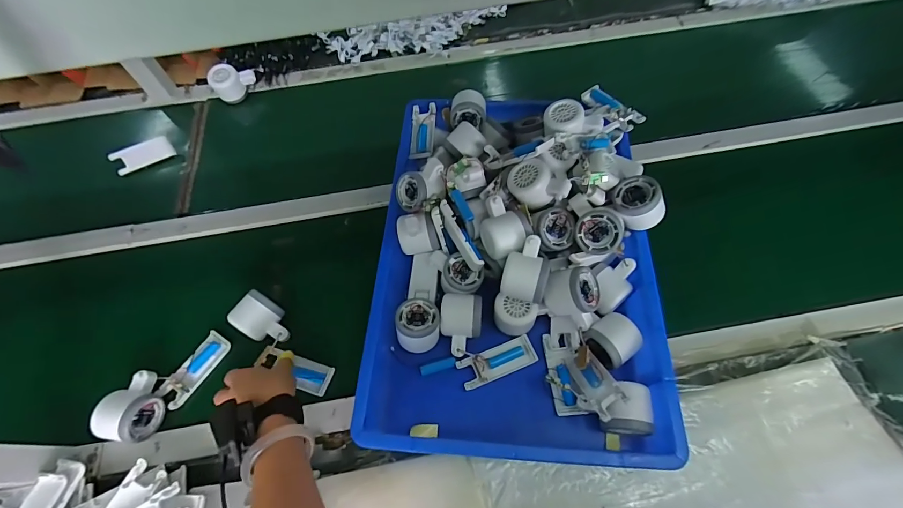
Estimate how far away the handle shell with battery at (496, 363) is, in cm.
52.7
